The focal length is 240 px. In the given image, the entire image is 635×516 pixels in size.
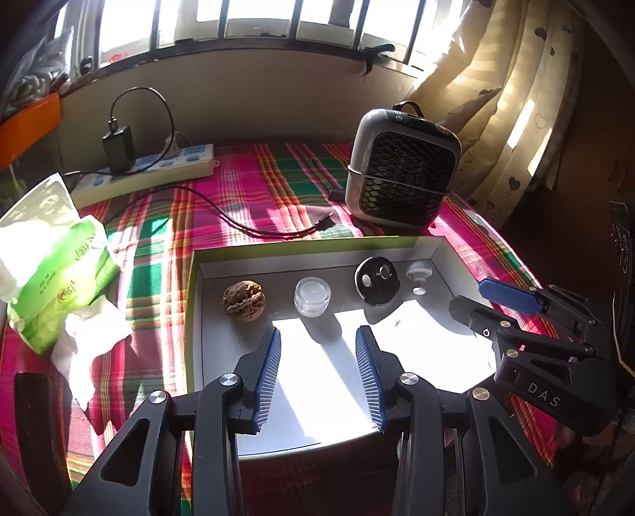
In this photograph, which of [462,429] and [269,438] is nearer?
[462,429]

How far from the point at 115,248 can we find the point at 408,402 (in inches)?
11.34

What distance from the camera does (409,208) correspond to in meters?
0.250

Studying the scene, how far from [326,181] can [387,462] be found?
338 mm

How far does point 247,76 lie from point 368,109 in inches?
10.97

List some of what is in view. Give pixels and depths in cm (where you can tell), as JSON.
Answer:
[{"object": "white plastic knob", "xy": [418, 273], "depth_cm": 21.4}, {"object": "clear glass jar", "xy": [312, 296]}, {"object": "brown wrinkled walnut", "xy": [243, 304], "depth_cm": 15.7}, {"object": "black round disc", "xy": [377, 281], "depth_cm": 20.1}, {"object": "shallow tray", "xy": [206, 318], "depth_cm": 17.0}]

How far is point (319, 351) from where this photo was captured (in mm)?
169

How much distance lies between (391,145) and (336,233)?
10.7 cm

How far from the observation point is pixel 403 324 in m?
0.194

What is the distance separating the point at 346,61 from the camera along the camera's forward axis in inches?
14.41

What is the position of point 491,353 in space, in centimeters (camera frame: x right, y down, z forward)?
(16.3, 7.8, 17.8)

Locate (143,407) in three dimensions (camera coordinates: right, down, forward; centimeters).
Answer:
(-5.6, 4.5, 5.5)

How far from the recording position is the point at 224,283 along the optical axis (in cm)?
19.3

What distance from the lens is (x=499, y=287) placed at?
0.505 ft

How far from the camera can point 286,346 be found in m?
0.168

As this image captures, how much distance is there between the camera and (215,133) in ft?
1.347

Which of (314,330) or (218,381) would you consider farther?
(314,330)

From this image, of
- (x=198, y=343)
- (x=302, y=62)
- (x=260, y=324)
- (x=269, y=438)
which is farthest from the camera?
(x=302, y=62)
